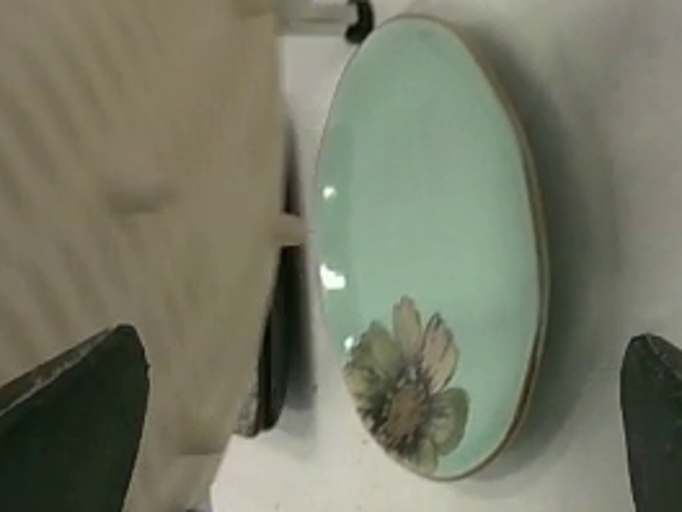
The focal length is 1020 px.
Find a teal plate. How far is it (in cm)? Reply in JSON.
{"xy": [427, 231], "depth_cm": 45.6}
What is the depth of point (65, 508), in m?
0.12
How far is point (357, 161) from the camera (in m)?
0.50
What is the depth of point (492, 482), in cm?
43.5
